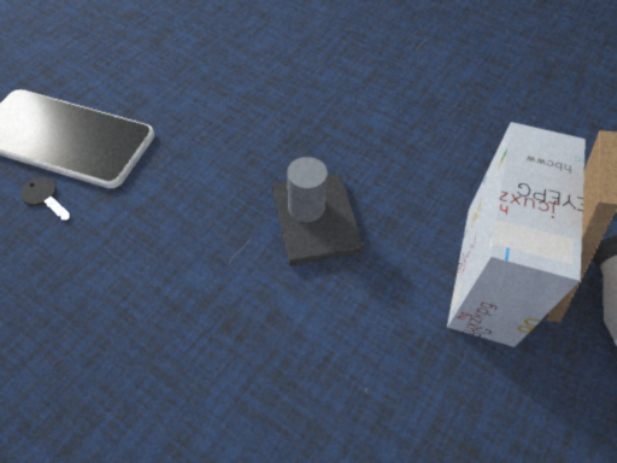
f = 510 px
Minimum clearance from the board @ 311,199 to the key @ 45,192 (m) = 0.161
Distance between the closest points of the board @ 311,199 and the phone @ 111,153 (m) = 0.119
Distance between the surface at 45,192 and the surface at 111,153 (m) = 0.060
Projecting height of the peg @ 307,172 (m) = 0.043
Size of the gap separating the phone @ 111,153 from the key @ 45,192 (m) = 0.009
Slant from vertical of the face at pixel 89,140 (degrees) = 90
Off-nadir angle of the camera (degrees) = 33
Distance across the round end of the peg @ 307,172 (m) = 0.028
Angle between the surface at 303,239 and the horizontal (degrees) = 0
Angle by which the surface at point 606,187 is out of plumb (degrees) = 79
